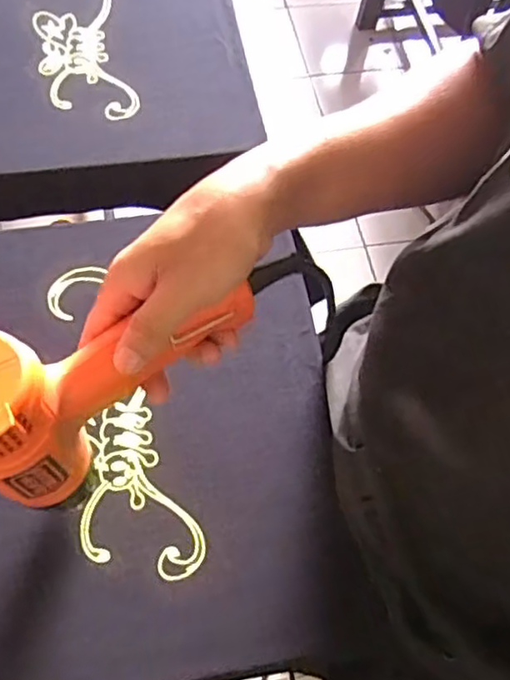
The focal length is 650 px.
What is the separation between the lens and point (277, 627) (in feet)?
1.587

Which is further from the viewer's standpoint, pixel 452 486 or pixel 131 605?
pixel 131 605

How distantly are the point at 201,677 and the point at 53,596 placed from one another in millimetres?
121

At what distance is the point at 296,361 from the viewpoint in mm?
580

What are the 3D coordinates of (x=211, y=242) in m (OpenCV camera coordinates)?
(-0.023, -0.051, 0.332)

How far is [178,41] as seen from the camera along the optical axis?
751mm

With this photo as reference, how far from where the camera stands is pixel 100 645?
472 millimetres

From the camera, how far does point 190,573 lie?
0.499 meters

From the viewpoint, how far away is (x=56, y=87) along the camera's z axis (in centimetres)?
70.0

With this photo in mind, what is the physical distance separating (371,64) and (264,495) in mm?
2027

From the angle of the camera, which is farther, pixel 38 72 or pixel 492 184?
pixel 38 72

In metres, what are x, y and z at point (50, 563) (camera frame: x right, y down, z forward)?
(-0.155, 0.167, 0.492)

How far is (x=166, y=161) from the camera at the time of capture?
67.2 centimetres

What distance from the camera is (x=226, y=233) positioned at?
13.14 inches

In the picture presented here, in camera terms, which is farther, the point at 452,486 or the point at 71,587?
the point at 71,587

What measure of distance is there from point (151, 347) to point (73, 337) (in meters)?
0.245

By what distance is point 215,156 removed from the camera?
0.685 metres

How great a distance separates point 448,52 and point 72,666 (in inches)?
91.41

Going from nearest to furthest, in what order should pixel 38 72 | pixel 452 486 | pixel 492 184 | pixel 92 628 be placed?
pixel 492 184, pixel 452 486, pixel 92 628, pixel 38 72

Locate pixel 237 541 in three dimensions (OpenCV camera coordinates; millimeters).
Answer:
(-15, 153, 510)

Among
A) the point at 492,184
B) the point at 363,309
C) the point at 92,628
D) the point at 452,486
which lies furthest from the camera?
the point at 363,309

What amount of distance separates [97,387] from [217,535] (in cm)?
20.2

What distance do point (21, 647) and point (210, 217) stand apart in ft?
1.118
